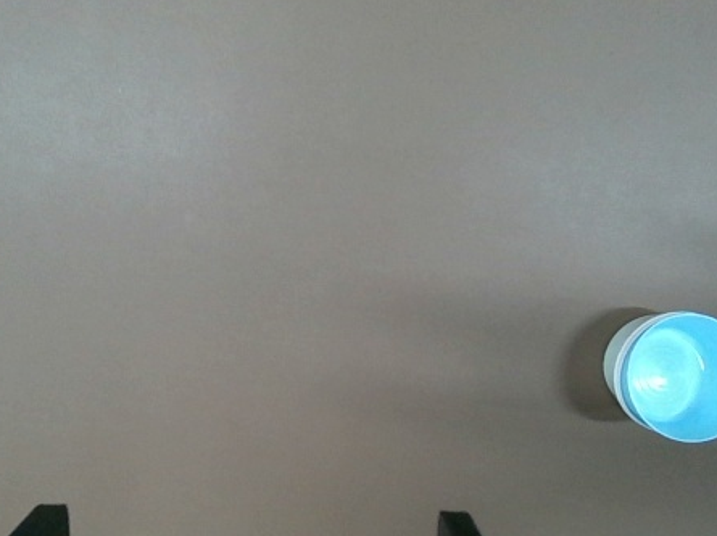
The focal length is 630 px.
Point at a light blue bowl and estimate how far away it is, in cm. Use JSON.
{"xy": [680, 367], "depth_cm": 62.3}
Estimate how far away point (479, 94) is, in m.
0.596
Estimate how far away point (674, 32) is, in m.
0.588
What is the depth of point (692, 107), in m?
0.599
